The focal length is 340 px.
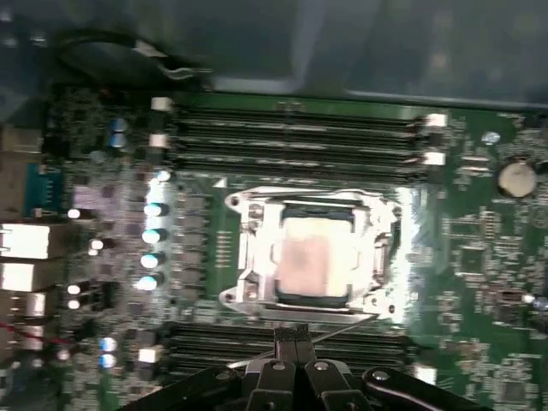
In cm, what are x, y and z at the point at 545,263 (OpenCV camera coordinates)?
(15.9, 3.2, 19.5)

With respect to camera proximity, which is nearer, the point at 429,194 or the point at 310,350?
the point at 310,350

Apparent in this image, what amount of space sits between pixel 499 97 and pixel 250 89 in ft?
0.45

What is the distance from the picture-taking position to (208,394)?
0.10 meters

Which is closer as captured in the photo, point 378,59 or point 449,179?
point 378,59

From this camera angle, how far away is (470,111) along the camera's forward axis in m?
0.20

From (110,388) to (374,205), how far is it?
186 millimetres

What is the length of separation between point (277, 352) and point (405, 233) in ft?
0.35

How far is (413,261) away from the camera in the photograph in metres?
0.20

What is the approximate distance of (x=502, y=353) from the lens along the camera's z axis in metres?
0.20

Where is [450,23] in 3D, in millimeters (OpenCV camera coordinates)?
(63, -65, 118)

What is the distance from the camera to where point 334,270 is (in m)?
0.19

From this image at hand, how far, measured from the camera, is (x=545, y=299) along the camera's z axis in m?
0.19

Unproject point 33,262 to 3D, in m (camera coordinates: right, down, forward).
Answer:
(-0.120, 0.027, 0.170)

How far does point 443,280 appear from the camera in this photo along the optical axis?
0.20 meters

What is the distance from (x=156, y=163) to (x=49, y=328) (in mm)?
110

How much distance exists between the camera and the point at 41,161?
7.63 inches

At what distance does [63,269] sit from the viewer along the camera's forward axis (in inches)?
7.61

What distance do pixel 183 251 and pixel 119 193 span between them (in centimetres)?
5.0

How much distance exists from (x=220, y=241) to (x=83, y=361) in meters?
0.11
